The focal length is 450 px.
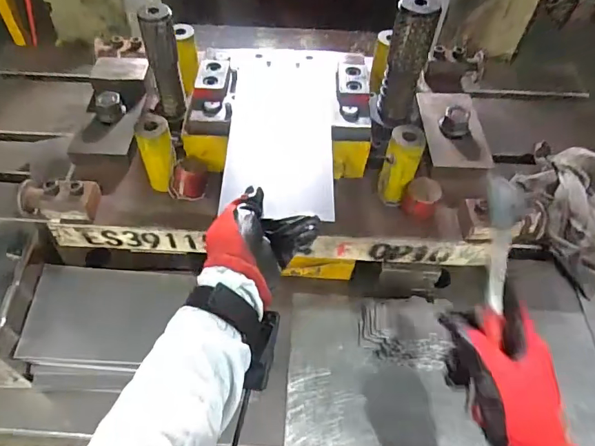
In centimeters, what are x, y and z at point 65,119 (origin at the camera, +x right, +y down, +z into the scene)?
(-47.6, -21.2, 90.2)

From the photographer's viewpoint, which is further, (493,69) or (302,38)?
(302,38)

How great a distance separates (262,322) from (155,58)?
36.1 cm

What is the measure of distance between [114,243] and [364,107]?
1.203ft

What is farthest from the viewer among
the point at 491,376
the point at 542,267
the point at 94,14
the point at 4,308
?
the point at 94,14

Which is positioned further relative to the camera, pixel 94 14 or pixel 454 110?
pixel 94 14

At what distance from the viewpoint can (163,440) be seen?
0.282 metres

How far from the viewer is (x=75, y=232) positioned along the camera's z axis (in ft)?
1.854

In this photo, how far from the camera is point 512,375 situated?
0.362 m

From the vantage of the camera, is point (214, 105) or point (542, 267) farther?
point (542, 267)

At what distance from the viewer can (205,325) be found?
339mm

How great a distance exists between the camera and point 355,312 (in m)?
0.633

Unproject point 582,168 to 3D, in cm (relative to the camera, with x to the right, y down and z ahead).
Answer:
(44.8, -8.6, 74.7)

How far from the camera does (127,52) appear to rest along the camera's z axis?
72.1 centimetres

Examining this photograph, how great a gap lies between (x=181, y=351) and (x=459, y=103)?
1.815 feet

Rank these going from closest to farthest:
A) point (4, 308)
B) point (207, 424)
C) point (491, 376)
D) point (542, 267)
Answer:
point (207, 424) → point (491, 376) → point (4, 308) → point (542, 267)

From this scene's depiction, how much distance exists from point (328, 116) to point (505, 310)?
296 mm

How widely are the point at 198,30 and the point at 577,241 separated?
1225mm

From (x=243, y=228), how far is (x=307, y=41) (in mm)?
1171

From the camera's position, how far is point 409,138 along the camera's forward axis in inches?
20.99

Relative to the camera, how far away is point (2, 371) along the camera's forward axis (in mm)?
543

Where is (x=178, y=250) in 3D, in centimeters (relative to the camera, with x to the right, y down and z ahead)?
(-15.6, 3.6, 58.2)

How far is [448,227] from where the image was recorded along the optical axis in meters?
0.575
